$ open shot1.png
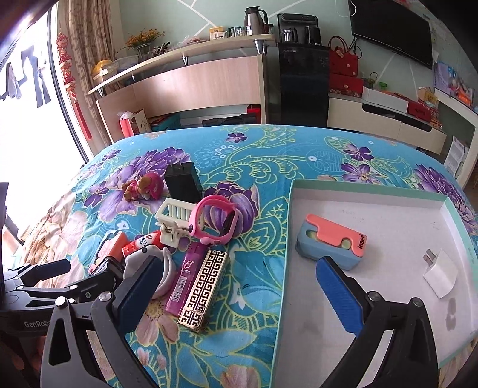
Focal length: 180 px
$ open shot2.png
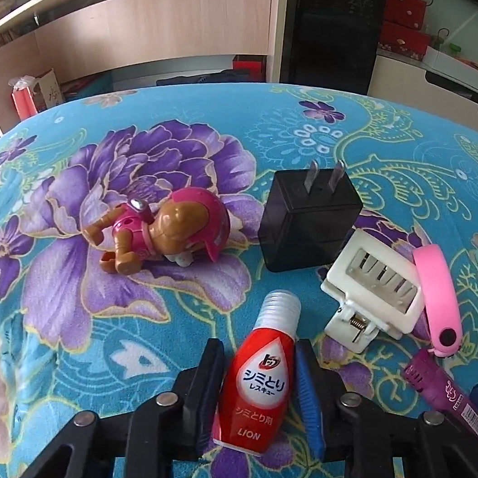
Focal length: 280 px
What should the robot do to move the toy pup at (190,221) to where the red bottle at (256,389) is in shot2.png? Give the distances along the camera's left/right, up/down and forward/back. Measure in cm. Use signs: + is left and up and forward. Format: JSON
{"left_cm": -3.0, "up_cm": -6.8, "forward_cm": -2.4}
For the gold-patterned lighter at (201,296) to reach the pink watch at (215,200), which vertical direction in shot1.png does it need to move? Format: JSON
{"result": "up"}
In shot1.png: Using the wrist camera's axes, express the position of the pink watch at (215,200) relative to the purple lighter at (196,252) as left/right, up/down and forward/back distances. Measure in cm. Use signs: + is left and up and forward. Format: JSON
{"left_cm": -1.7, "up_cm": 5.4, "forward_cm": 2.2}
